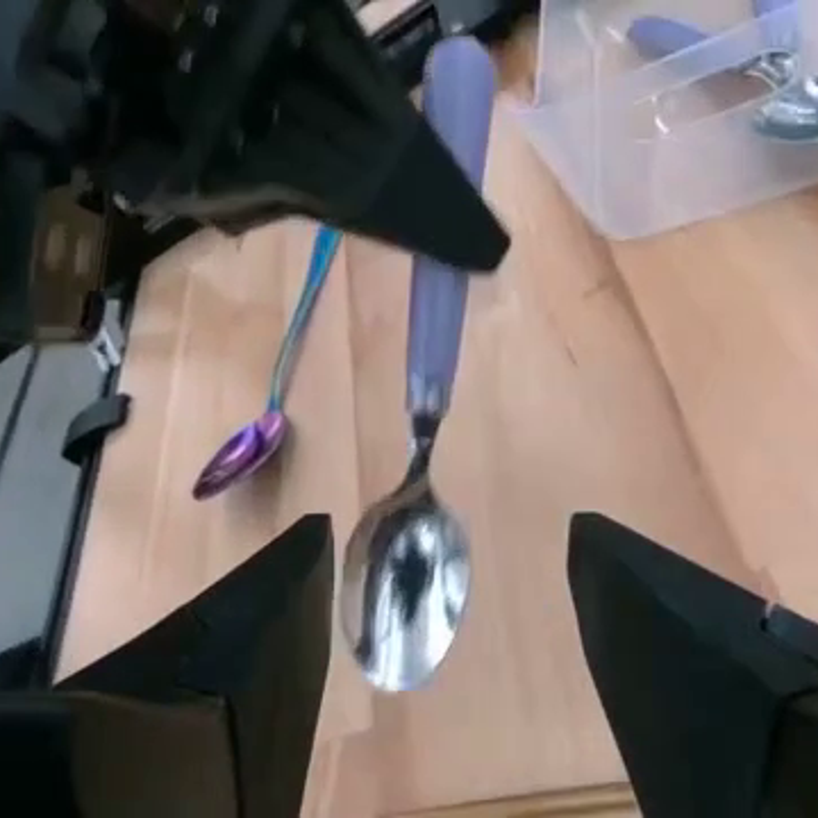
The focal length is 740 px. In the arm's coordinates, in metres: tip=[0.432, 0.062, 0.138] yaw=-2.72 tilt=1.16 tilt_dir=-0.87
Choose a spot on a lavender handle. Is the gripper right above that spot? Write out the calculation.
Lavender handle: at (460, 87)
Where the gripper would land: (717, 774)
Error right in the image ≈ 0.013 m, after correcting for the viewing angle (in raw pixels, the point is left of the landing spot)
Error up in the image ≈ 0.114 m
Image right, in the arm's axes = (cos(yaw), sin(yaw)) = (cos(-2.72), sin(-2.72)) = (-0.912, -0.409)
Image up, in the arm's axes = (-sin(yaw), cos(yaw)) = (0.409, -0.912)
Move = error right × image right + error up × image up = 0.013 × (-0.912, -0.409) + 0.114 × (0.409, -0.912) = (0.035, -0.109) m
New position = tip + move = (0.432, 0.062) + (0.035, -0.109) = (0.467, -0.047) m
Length of the move = √(0.035² + (-0.109)²) = 0.114 m
Lined up (within 0.02 m)? 0.114 ≥ 0.02, so no
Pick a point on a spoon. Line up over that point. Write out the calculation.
Spoon: at (253, 444)
Where the gripper would land: (717, 774)
Error right in the image ≈ -0.173 m
Error up in the image ≈ 0.175 m
Image right, in the arm's axes = (cos(yaw), sin(yaw)) = (cos(-2.72), sin(-2.72)) = (-0.912, -0.409)
Image up, in the arm's axes = (-sin(yaw), cos(yaw)) = (0.409, -0.912)
Move = error right × image right + error up × image up = -0.173 × (-0.912, -0.409) + 0.175 × (0.409, -0.912) = (0.229, -0.089) m
New position = tip + move = (0.432, 0.062) + (0.229, -0.089) = (0.661, -0.027) m
Length of the move = √(0.229² + (-0.089)²) = 0.246 m
Already lined up (within 0.02 m)? 0.246 ≥ 0.02, so no
